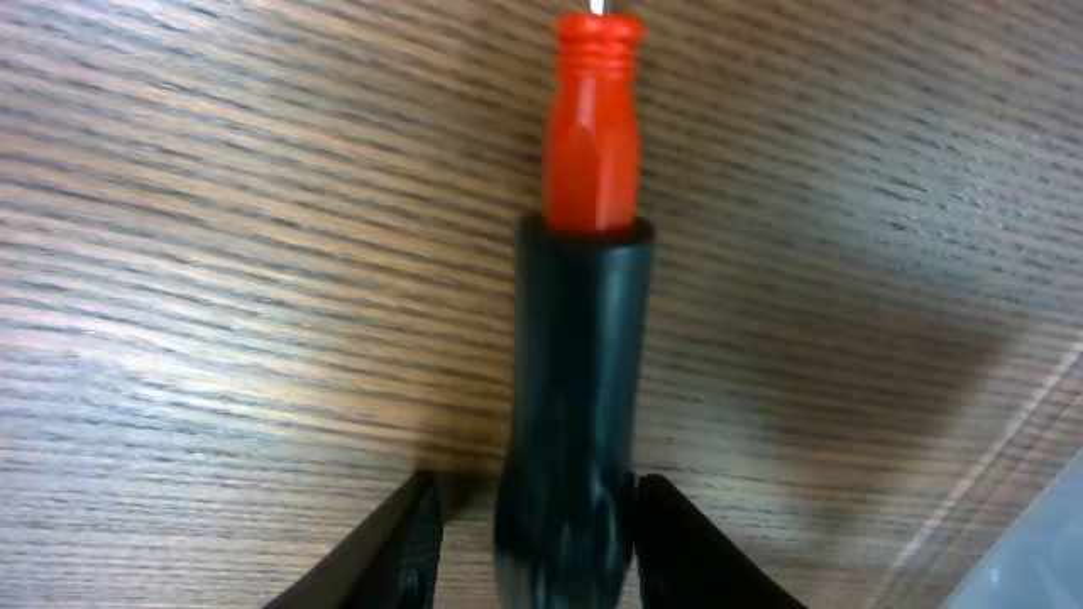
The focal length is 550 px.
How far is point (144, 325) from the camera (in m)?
0.077
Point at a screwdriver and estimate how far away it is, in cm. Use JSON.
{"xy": [584, 242], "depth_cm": 6.6}
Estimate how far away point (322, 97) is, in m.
0.069
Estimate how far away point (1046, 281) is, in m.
0.097
